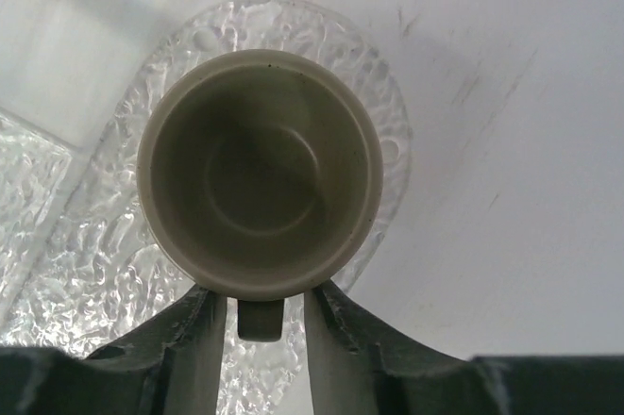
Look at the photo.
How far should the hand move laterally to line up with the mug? 0.2cm left, approximately.
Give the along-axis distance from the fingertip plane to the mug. Around 2.5cm forward.
